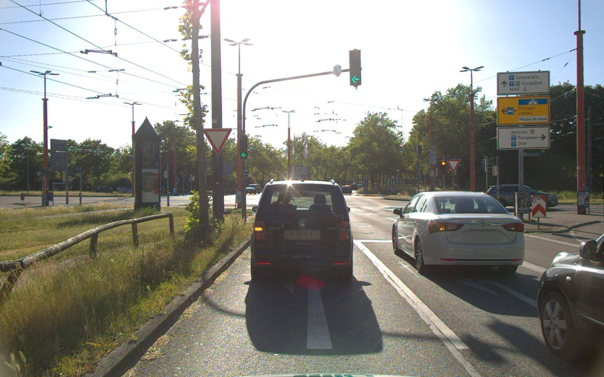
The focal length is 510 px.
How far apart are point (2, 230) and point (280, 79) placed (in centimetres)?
1073

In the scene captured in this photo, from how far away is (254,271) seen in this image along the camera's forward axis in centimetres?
835

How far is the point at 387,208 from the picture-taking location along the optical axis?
37.3m

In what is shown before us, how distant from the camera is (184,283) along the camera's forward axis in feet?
24.1

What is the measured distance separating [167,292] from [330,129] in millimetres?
30442

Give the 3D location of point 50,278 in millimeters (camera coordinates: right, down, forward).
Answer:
(-3021, 1046, 5984)

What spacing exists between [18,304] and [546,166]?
69.8m

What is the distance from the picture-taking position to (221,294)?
24.4 feet

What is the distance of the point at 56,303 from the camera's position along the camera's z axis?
489cm

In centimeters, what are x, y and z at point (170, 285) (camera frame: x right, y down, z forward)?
(-187, 131, 694)

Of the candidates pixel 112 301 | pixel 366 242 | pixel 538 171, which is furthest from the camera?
pixel 538 171

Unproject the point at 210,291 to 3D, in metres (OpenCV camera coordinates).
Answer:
(-1.40, 1.47, 7.41)

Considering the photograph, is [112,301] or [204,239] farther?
[204,239]

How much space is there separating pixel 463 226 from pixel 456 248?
37 centimetres

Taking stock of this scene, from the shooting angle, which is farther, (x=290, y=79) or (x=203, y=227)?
(x=290, y=79)

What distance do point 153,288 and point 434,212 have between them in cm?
497

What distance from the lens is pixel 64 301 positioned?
5.19 metres

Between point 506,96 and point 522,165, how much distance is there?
55.0 meters

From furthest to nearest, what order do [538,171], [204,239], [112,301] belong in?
[538,171] > [204,239] > [112,301]

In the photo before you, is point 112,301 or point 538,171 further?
point 538,171

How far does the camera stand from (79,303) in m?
5.42

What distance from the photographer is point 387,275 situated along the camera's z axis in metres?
8.83

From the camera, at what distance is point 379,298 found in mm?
6997
